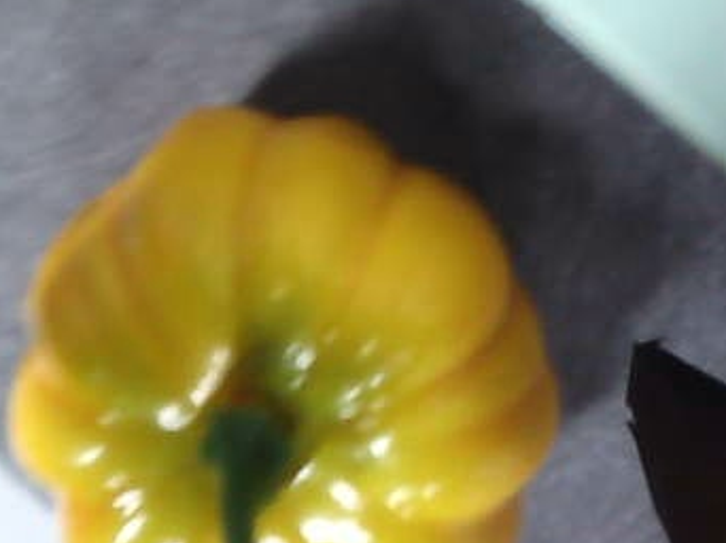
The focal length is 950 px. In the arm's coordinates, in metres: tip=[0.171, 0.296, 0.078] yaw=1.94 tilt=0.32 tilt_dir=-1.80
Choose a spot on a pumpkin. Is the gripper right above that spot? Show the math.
Pumpkin: at (287, 376)
Going straight down, the gripper lands at: (293, 373)
Gap right in the image: about -0.001 m
Gap up in the image: about -0.001 m
Image right, in the arm's axes = (cos(yaw), sin(yaw)) = (cos(1.94), sin(1.94)) = (-0.361, 0.933)
Image up, in the arm's axes = (-sin(yaw), cos(yaw)) = (-0.933, -0.361)
Move = gap right * image right + gap up * image up = -0.001 * (-0.361, 0.933) + (-0.001) * (-0.933, -0.361) = (0.001, -0.001) m
Target = tip + move = (0.171, 0.296) + (0.001, -0.001) = (0.172, 0.295) m
Length of the move = sqrt(0.001^2 + (-0.001)^2) = 0.001 m
Lined up (within 0.02 m)? 0.001 < 0.02, so yes
